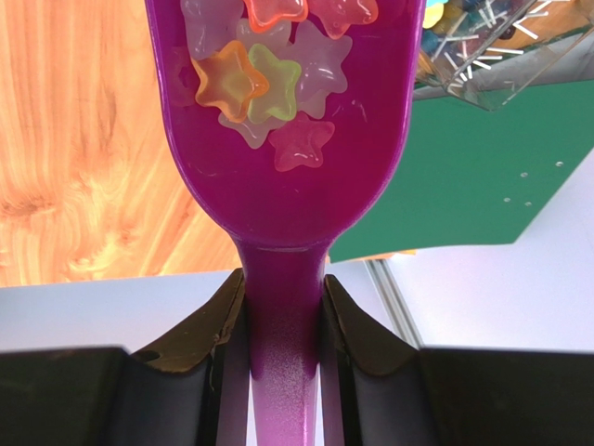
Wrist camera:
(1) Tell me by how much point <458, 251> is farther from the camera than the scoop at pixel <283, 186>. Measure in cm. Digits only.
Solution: 59.4
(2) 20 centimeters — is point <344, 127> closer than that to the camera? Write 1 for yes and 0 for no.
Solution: 1
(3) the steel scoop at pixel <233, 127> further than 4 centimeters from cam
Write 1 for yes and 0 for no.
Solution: Not found.
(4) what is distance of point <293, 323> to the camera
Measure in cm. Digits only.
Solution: 11.2
